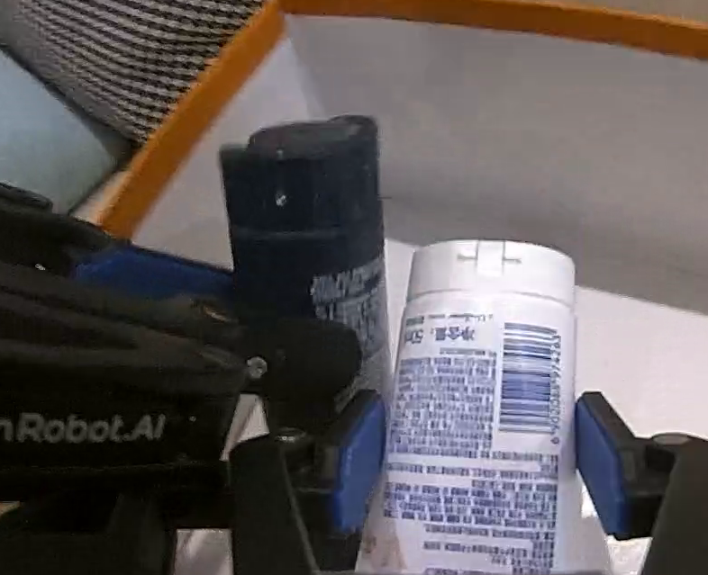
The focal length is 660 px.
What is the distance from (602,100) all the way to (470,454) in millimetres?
112

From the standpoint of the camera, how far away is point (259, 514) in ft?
0.254

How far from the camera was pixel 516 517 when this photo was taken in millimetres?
116

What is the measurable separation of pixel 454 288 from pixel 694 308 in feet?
0.427

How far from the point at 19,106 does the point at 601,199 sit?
313mm

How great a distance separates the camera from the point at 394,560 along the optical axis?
120mm

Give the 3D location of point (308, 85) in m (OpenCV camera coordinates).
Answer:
(-0.017, -0.069, 0.223)

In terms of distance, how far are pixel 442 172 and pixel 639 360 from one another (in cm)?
9.7

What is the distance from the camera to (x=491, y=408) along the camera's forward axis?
0.401ft

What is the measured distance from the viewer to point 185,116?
19.0 cm

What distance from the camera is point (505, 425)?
121mm

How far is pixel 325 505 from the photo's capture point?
0.092 meters

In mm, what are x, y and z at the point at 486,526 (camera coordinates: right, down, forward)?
(23, 44, 116)

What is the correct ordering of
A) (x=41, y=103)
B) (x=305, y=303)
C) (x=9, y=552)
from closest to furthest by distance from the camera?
(x=9, y=552)
(x=305, y=303)
(x=41, y=103)

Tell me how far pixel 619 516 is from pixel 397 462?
0.157 feet

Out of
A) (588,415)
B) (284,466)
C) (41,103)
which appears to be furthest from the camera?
(41,103)

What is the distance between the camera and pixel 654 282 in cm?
22.6

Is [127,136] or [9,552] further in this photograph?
[127,136]

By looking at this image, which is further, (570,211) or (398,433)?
(570,211)

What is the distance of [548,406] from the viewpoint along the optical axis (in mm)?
123

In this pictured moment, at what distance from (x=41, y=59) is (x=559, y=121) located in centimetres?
28.6

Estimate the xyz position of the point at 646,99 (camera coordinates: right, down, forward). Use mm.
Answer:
(79, -52, 167)

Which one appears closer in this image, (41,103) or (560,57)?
(560,57)
